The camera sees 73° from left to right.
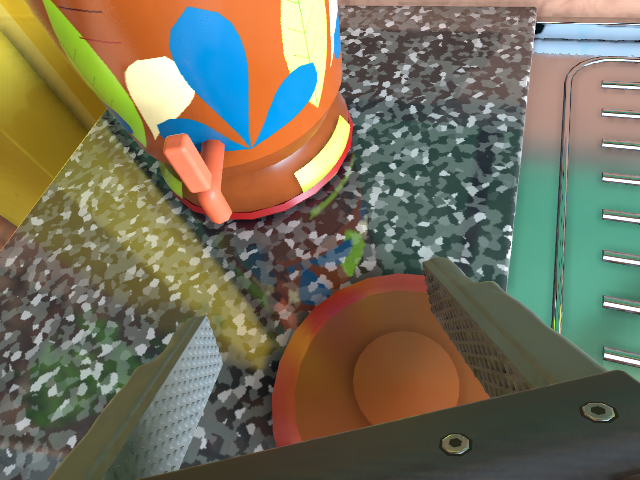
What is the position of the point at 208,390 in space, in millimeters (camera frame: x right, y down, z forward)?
(-42, 57, 163)

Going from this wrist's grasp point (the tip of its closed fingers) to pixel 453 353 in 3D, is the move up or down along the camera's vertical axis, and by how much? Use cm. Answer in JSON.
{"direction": "down", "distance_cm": 3.7}

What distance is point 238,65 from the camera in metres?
0.246

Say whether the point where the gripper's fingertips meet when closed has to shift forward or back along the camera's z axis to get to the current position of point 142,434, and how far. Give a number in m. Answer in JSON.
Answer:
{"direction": "back", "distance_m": 0.070}

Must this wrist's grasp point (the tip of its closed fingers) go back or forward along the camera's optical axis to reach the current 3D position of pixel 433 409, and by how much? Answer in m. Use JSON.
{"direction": "forward", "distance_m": 0.036}

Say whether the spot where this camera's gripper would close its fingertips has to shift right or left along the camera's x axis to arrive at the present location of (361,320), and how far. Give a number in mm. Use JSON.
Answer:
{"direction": "right", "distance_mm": 27}

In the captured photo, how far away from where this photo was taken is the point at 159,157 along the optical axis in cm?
32.4

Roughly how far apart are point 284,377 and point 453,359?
10.7 centimetres

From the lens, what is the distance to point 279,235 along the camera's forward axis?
14.28 inches

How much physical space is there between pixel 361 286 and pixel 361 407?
3.76 inches

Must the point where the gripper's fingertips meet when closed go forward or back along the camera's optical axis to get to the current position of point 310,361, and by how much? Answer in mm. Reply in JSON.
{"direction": "forward", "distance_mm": 94}

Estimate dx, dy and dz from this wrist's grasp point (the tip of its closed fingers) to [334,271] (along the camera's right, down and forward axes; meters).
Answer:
(0.011, -0.007, 0.153)

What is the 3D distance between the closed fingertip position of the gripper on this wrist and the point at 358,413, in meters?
0.099

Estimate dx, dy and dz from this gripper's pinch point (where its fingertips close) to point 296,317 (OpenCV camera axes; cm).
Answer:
(-1.8, 2.7, 13.8)

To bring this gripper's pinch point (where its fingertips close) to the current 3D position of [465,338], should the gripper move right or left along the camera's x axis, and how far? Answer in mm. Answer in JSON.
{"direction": "right", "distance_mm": 45}

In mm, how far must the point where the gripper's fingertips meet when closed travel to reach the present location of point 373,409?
76

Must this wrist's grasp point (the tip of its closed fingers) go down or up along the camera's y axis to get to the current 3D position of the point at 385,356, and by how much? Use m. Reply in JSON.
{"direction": "down", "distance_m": 0.033}

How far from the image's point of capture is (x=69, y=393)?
1.053ft

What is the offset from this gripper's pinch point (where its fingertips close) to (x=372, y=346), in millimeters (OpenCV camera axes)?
(30, 29, 60)
